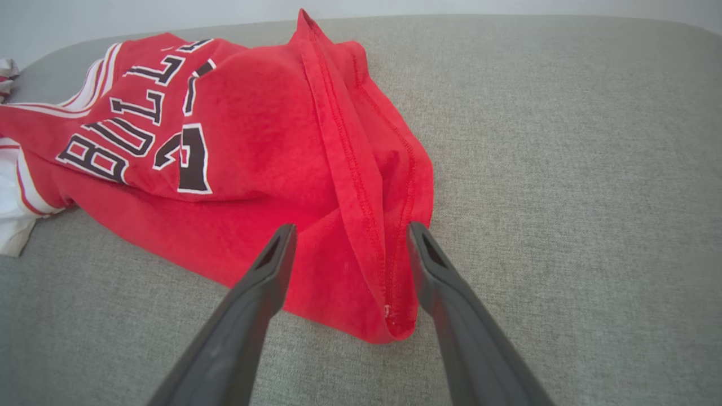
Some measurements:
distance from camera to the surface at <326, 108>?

187 mm

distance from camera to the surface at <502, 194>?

171 mm

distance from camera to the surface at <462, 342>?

65 mm

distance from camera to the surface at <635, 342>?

128 mm

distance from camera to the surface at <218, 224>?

178 mm

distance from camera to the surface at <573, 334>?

134 mm

